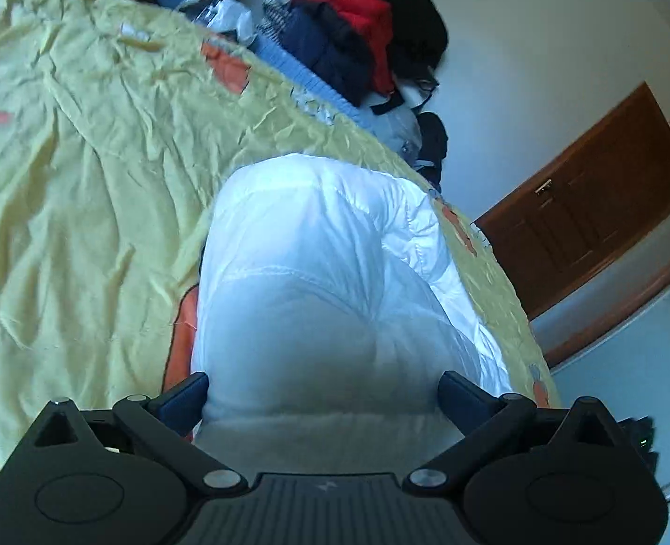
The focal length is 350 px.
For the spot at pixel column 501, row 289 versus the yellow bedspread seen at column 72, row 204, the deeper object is the spot at pixel column 501, row 289.
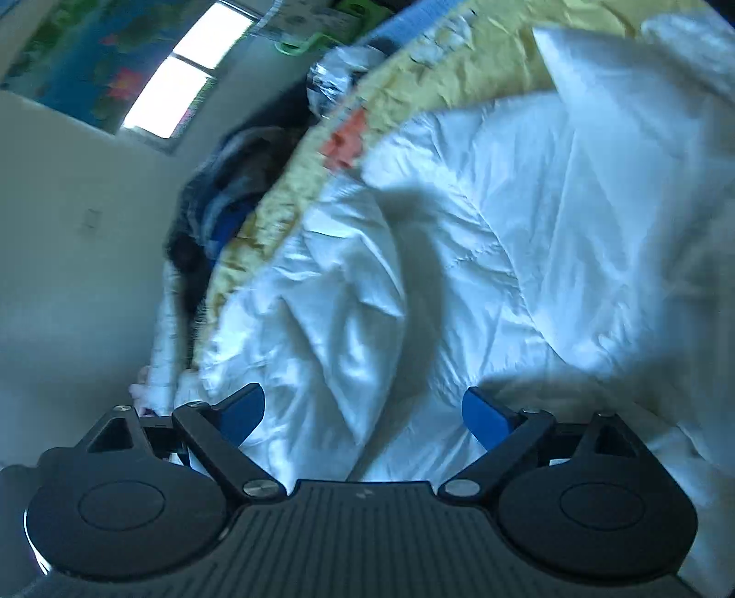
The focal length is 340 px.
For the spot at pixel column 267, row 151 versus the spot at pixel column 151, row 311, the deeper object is the spot at pixel column 151, row 311.
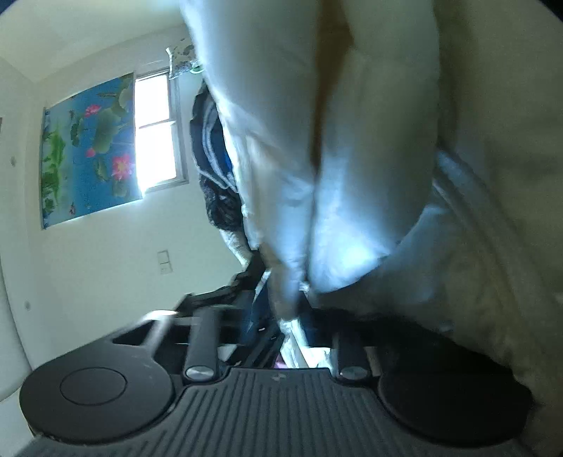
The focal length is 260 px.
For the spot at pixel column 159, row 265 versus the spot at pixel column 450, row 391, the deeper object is the spot at pixel column 159, row 265.
